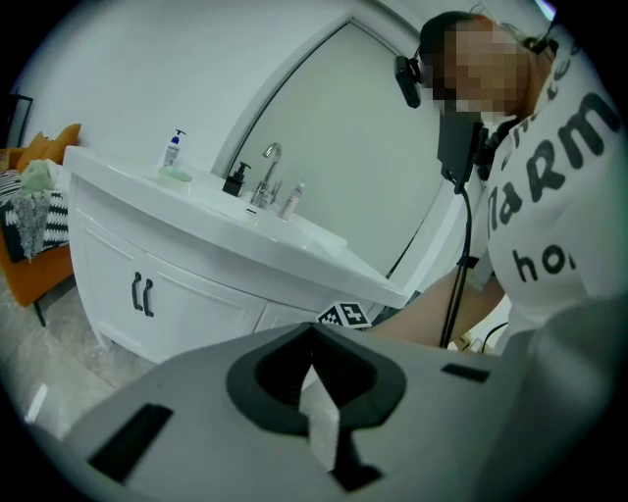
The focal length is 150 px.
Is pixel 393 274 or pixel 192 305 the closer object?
pixel 192 305

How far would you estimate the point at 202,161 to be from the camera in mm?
517

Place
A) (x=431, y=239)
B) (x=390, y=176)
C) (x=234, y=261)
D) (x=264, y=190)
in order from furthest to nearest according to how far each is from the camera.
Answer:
(x=431, y=239), (x=390, y=176), (x=264, y=190), (x=234, y=261)

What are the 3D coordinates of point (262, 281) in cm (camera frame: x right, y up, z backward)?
(-10.4, -6.4, -29.4)

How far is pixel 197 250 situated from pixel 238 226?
110mm

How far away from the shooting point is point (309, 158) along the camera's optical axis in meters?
0.814

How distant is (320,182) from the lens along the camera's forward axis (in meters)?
0.890

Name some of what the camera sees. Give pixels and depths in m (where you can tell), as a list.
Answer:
- pump bottle (174, 150)
- faucet (262, 189): 0.567 m

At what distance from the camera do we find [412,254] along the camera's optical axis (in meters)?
1.233

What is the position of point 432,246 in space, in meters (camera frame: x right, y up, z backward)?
(1.064, 0.040, -1.111)

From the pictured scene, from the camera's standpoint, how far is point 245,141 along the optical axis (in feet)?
2.247

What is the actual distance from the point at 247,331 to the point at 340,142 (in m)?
1.077

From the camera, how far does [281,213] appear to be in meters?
0.623

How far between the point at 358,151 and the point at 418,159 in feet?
1.998

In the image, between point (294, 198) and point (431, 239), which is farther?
point (431, 239)

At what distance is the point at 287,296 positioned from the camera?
32.2 centimetres

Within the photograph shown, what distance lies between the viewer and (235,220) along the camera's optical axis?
217 mm

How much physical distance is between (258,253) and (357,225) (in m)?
0.962
